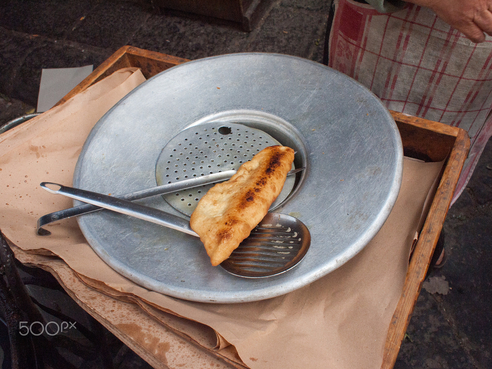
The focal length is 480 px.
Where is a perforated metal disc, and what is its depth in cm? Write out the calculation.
Position in the image: (209, 158)
Edges: (155, 174), (276, 140)
Span in pixels = √((276 − 155)² + (174 − 140)²) = 126 px
True span ≈ 18.8 cm
Distance = focal length × true span / span in pixels = 480 × 18.8 / 126 = 71.6 cm
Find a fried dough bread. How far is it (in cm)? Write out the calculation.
Position in the image: (240, 201)
Edges: (205, 249), (287, 147)
Span in pixels = √((287 − 205)² + (249 − 147)²) = 131 px
True span ≈ 17.1 cm
Distance = focal length × true span / span in pixels = 480 × 17.1 / 131 = 62.7 cm
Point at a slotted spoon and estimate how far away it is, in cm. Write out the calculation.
Position in the image: (250, 253)
Edges: (41, 186), (303, 255)
Span in pixels = √((303 − 41)² + (255 − 186)²) = 271 px
True span ≈ 34.7 cm
Distance = focal length × true span / span in pixels = 480 × 34.7 / 271 = 61.5 cm
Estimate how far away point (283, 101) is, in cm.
76.1
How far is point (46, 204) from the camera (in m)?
0.75
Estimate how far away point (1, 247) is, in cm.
65.7
